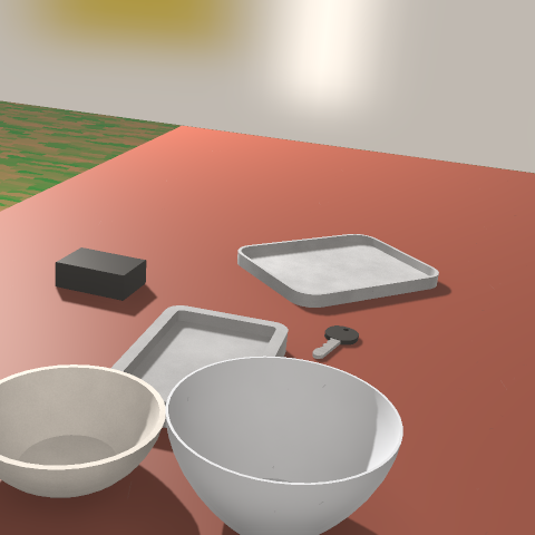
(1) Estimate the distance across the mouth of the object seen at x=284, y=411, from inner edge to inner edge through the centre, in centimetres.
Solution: approximately 10.1 cm
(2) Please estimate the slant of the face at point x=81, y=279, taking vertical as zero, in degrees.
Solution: approximately 0°
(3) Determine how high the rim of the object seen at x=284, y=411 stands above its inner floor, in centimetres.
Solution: approximately 5.2 cm
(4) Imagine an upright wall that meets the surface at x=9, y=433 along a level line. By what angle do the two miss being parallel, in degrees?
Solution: approximately 41°
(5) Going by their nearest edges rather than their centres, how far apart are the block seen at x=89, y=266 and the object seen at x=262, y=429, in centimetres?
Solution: approximately 20.4 cm
